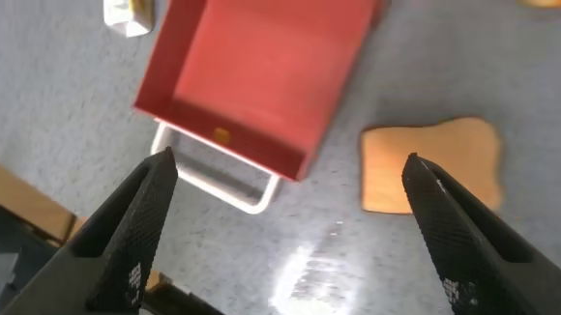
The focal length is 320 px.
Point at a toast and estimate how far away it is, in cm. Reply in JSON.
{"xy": [386, 169], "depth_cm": 29.7}
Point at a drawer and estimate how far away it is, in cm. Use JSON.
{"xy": [258, 72], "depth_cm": 35.0}
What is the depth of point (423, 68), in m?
0.308
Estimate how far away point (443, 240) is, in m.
0.094
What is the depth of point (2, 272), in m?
0.494
